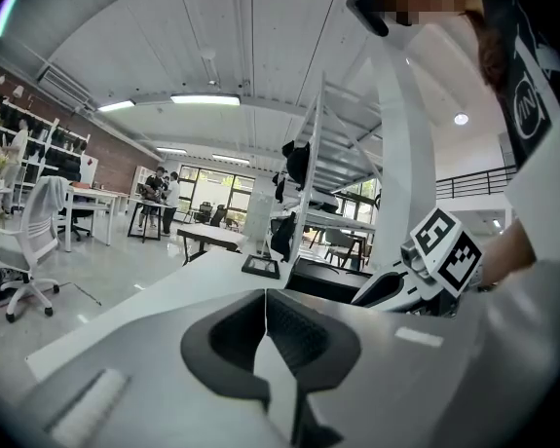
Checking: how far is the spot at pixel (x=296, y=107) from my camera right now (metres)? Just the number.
2.13
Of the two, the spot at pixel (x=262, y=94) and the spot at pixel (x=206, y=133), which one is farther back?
spot at pixel (x=206, y=133)
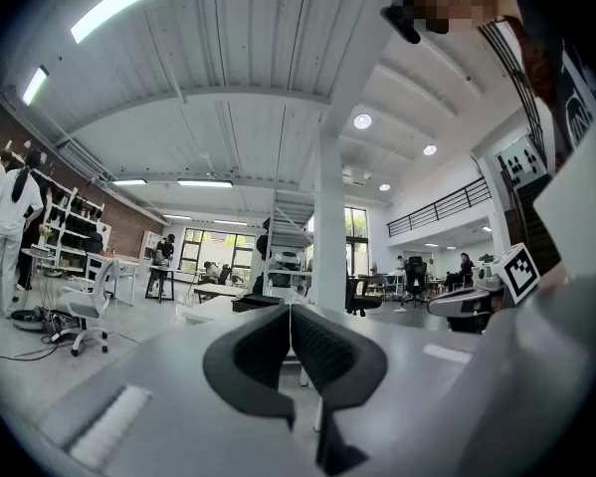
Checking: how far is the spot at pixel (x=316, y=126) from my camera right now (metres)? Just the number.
1.83
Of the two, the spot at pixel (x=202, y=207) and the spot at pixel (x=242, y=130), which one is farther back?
spot at pixel (x=202, y=207)
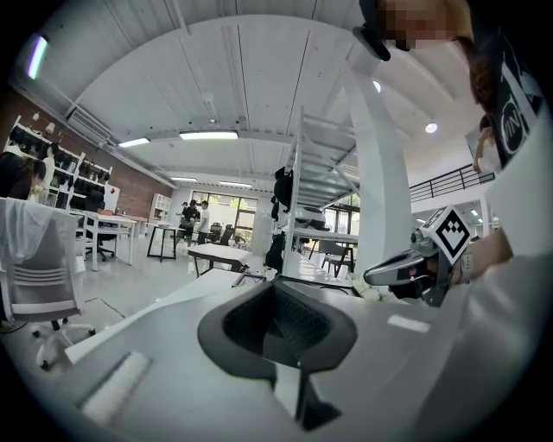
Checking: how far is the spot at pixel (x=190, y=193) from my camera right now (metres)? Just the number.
4.57
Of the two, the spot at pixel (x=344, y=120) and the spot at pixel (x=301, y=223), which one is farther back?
spot at pixel (x=344, y=120)
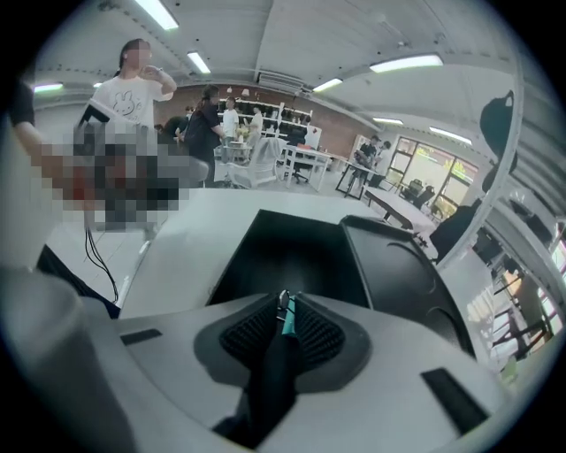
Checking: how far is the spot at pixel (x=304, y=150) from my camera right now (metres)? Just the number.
2.38
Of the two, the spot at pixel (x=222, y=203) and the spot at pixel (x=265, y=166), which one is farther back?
spot at pixel (x=265, y=166)
